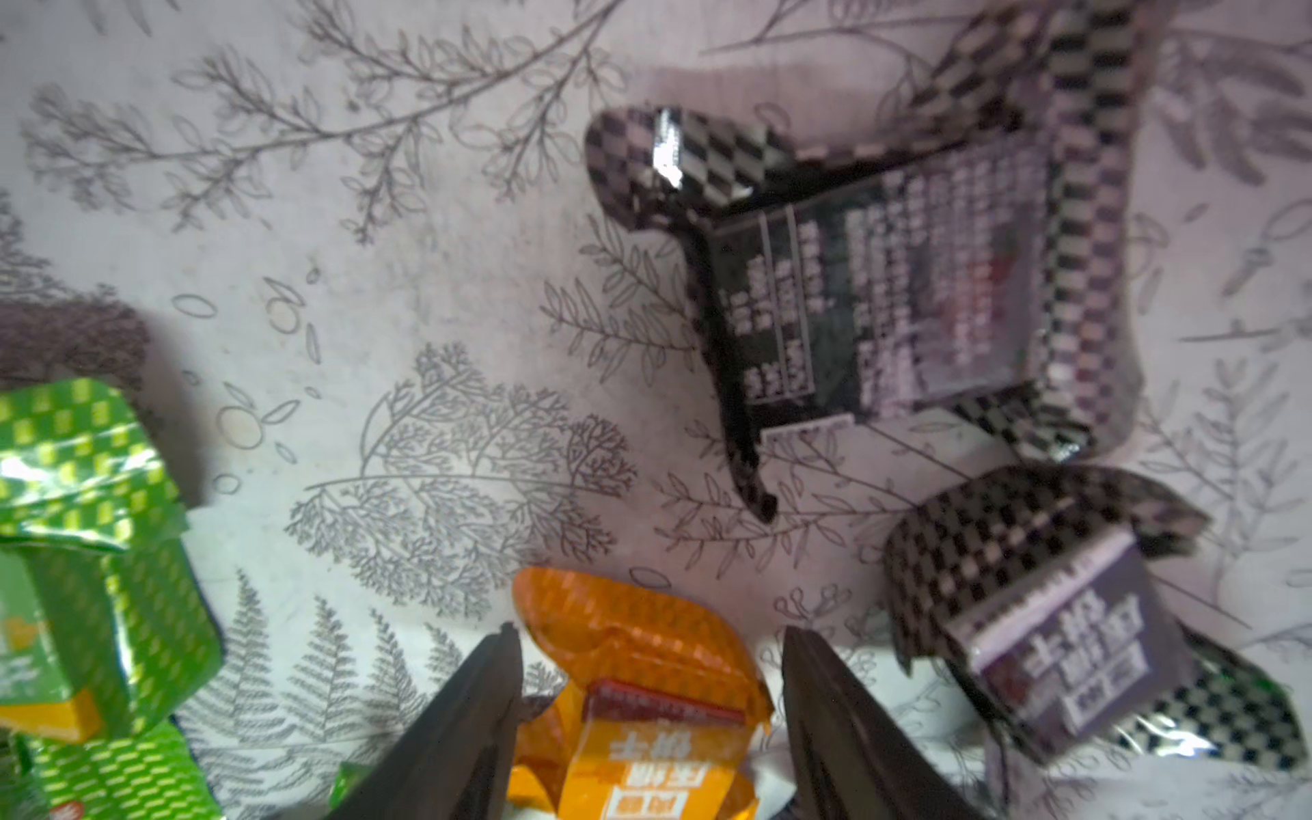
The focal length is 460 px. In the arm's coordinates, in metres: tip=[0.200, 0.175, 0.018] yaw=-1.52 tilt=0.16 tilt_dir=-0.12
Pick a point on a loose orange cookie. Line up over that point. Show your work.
Loose orange cookie: pixel (639, 711)
Going straight down, the gripper lands at: (649, 664)
Offset right in the picture: about -0.002 m
Offset up in the picture: about 0.001 m
Picture right, in the arm's axes = (cos(yaw), sin(yaw)) = (cos(-1.52), sin(-1.52)) = (0.051, -0.999)
Picture up, in the arm's axes = (-sin(yaw), cos(yaw)) = (0.999, 0.051)
Move = offset right * picture right + offset up * picture up = -0.002 * (0.051, -0.999) + 0.001 * (0.999, 0.051) = (0.001, 0.002) m
Goal = tip + move = (0.200, 0.175) + (0.001, 0.002) = (0.201, 0.177) m
Distance to move = sqrt(0.001^2 + 0.002^2) = 0.002 m
Lined up before the move (within 0.02 m)? 0.002 < 0.02, so yes
